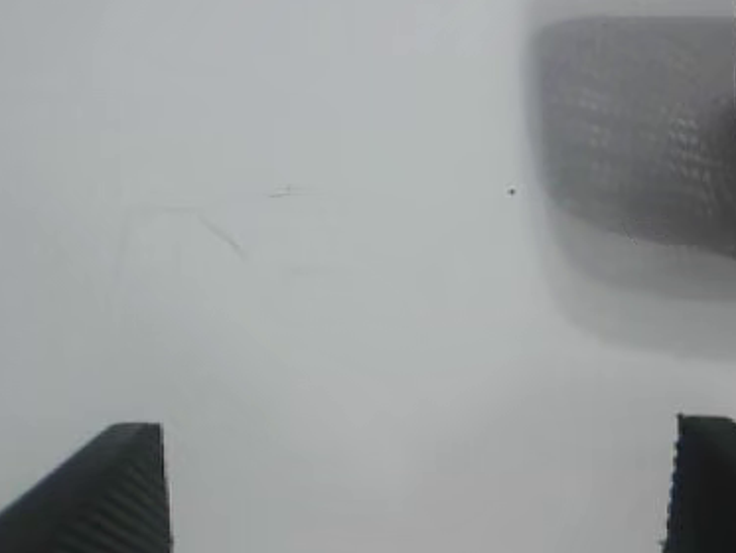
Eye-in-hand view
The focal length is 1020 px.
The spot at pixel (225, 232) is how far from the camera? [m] 0.451 metres
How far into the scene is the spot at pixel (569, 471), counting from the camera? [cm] 37.6 centimetres
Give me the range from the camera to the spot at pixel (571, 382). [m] 0.399 metres
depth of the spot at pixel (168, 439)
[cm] 38.8 centimetres
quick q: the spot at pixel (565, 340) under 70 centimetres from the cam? yes
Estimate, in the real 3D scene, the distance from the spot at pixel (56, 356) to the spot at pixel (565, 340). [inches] 8.0 inches
